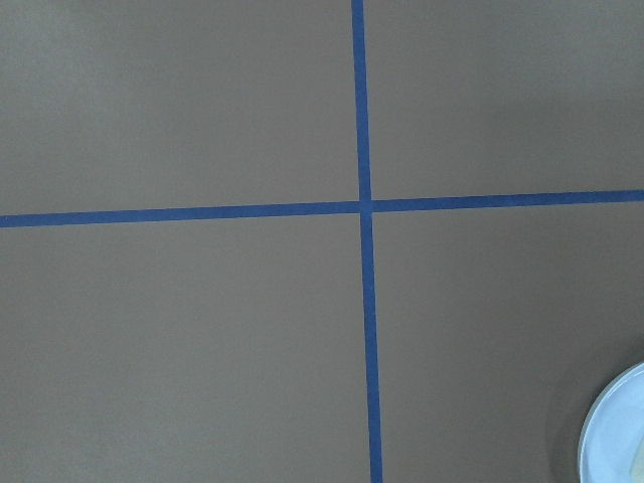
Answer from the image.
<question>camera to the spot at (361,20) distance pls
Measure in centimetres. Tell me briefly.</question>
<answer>39.3 centimeters from the camera.</answer>
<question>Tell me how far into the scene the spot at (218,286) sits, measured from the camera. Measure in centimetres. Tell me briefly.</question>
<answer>Its depth is about 39.3 centimeters.</answer>
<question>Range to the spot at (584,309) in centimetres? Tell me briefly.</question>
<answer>Somewhere near 39.0 centimeters.</answer>
